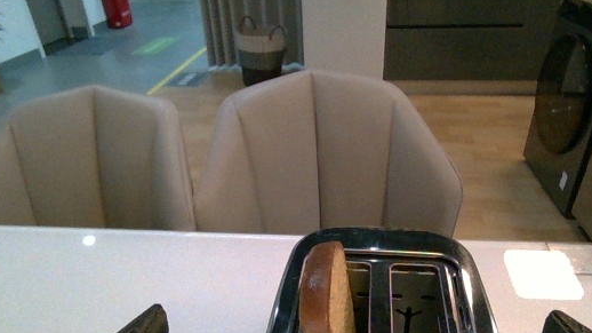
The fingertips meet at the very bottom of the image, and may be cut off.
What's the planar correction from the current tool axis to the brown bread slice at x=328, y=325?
To line the gripper up with the brown bread slice at x=328, y=325 in its own frame, it should move 0.1 cm left and 12.0 cm down.
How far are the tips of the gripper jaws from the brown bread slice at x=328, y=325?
Around 17.6 cm to the brown bread slice at x=328, y=325.
